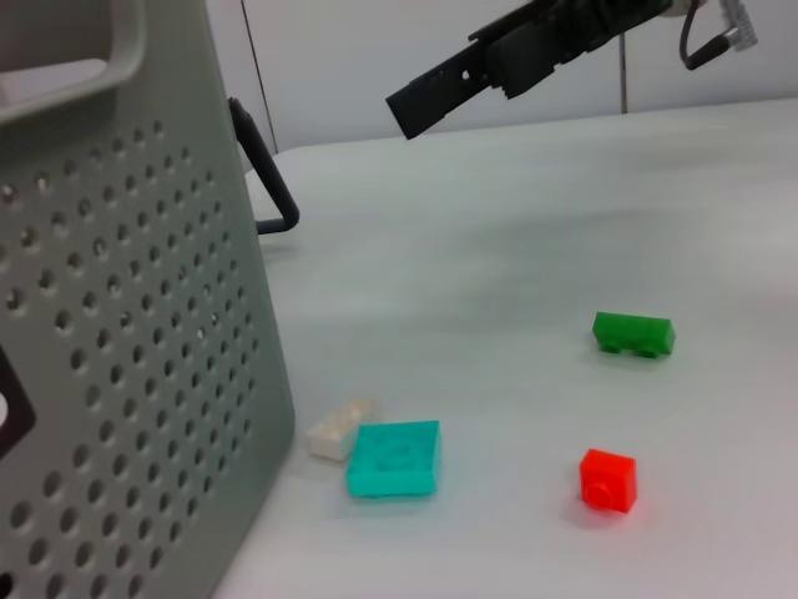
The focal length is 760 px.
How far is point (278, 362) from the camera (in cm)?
28.9
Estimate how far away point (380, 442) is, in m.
0.289
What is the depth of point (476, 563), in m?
0.242
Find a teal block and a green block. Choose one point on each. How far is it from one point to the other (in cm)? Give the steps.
Teal block: pixel (395, 458), depth: about 27.9 cm
Green block: pixel (635, 332), depth: about 33.1 cm
Gap in the image plane: about 11.3 cm
Depth gap = 33.1 - 27.9 = 5.2 cm
Straight-line distance = sqrt(gap in the image plane^2 + depth gap^2) = sqrt(11.3^2 + 5.2^2) = 12.4 cm
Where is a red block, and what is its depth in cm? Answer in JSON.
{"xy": [607, 479], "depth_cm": 24.8}
